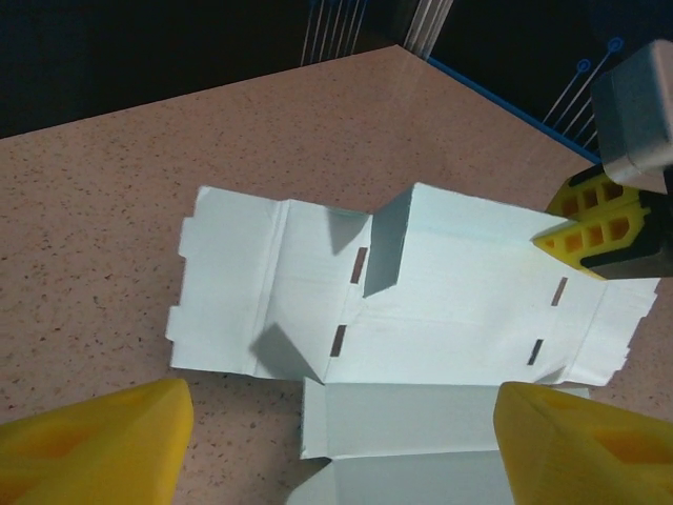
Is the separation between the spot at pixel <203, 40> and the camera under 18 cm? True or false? false
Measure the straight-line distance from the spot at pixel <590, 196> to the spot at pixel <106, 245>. 0.301 m
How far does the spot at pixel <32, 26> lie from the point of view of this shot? 0.296 m
